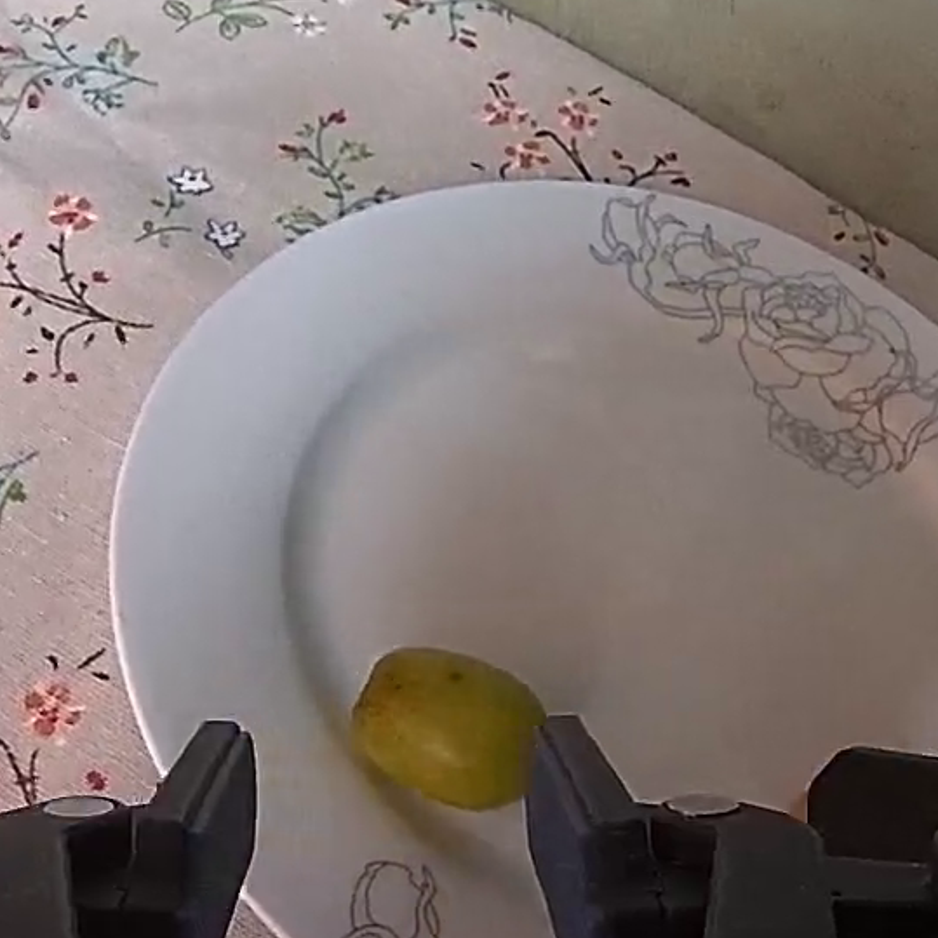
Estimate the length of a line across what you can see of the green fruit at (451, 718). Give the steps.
Actual size: about 2.2 cm
Edges: (418, 792), (478, 660)
Size in pixels = sqrt((478 - 418)^2 + (792 - 660)^2) = 145 px
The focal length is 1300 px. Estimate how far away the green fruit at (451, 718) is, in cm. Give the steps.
Depth = focal length * actual size / size in pixels = 1300 * 2.2 / 145 = 19.7 cm
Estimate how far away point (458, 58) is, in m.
0.334
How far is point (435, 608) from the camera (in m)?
0.230
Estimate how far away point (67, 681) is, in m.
0.212
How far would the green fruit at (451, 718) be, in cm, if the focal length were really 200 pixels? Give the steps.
Depth = focal length * actual size / size in pixels = 200 * 2.2 / 145 = 3.0 cm
